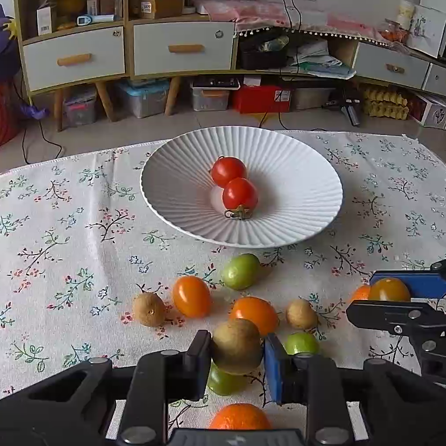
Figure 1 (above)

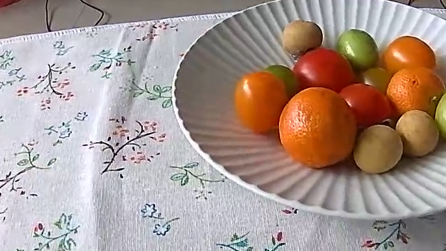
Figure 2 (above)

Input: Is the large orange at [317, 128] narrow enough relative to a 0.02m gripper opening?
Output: no
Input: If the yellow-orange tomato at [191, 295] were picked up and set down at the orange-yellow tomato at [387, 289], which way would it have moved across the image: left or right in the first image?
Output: right
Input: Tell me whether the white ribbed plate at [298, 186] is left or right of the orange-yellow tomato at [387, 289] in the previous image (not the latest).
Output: left
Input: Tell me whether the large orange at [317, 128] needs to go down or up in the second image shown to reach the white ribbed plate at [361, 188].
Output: down
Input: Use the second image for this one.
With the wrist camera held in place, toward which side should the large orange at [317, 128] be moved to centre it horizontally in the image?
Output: left
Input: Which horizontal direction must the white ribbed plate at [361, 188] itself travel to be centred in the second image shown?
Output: left
